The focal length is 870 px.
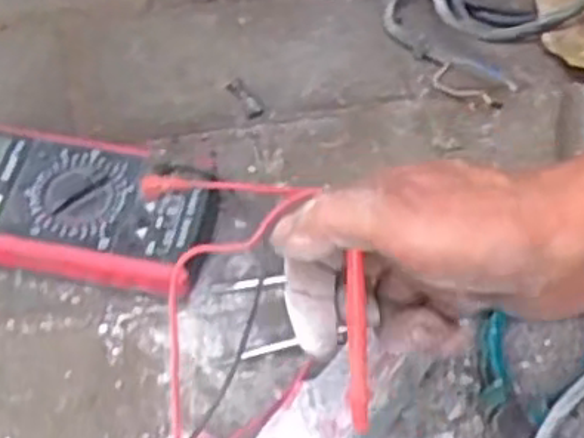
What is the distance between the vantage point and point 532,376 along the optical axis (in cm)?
50.6

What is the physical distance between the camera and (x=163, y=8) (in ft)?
2.216

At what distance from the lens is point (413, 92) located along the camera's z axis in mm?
623

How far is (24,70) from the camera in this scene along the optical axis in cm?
62.1

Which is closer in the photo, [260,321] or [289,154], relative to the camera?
[260,321]

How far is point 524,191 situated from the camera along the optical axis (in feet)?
1.032

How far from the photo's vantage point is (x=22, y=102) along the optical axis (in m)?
0.603

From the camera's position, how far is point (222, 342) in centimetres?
50.4

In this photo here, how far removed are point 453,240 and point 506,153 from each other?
300mm

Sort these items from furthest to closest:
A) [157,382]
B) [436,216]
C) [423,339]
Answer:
1. [157,382]
2. [423,339]
3. [436,216]

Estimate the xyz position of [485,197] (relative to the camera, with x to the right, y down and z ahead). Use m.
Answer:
(0.070, -0.008, 0.316)

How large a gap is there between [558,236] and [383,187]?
6.4 cm

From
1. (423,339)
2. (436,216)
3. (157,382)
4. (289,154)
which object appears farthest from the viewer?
(289,154)

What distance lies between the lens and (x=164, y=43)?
642 millimetres

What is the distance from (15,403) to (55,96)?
8.99 inches

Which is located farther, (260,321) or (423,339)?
(260,321)

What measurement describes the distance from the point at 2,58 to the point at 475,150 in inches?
13.59

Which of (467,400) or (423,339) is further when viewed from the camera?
(467,400)

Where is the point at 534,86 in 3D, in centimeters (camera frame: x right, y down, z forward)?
(17.8, -9.7, 64.3)

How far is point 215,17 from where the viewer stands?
661mm

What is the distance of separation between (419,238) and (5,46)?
1.424 feet

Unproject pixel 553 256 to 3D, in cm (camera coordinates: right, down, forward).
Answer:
(9.3, 1.3, 31.4)

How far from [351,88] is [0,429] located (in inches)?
12.79
